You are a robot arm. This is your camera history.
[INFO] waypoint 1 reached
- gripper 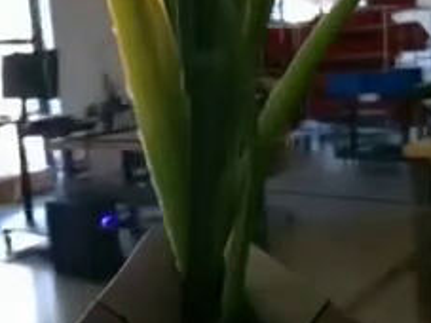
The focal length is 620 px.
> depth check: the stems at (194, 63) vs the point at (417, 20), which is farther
The point at (417, 20)
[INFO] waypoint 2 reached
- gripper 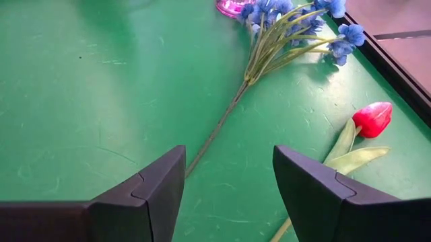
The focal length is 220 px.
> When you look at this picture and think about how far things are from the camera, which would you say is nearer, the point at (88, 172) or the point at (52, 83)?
The point at (88, 172)
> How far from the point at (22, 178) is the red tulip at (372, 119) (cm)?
32.7cm
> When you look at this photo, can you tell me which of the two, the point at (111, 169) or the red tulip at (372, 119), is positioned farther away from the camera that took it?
The red tulip at (372, 119)
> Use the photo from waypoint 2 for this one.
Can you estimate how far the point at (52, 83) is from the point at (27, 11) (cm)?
12.6cm
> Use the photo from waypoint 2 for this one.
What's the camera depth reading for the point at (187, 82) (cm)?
24.9cm
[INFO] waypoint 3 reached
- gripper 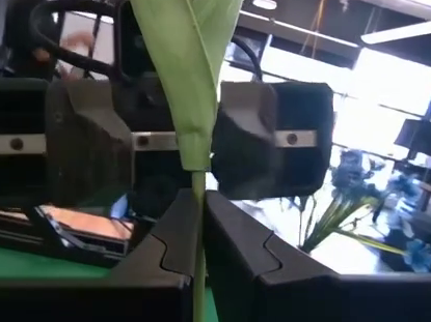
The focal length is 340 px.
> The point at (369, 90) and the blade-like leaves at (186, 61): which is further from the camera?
The point at (369, 90)
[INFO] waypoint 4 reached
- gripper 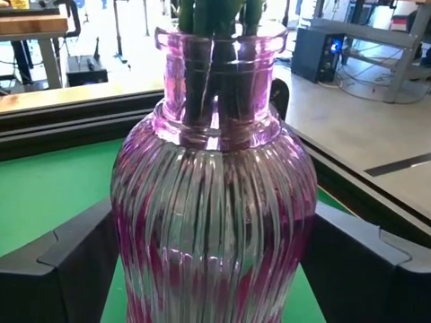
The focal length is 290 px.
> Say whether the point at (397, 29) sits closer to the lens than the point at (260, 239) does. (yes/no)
No
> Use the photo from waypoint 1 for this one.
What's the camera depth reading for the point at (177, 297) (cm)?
7.8cm
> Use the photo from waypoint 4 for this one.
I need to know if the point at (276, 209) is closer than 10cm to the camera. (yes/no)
Yes
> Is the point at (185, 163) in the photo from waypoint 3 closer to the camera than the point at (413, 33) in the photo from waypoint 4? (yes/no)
Yes
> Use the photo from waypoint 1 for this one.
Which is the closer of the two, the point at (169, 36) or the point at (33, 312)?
The point at (169, 36)
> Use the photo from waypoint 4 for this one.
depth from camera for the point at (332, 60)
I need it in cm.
306.4cm
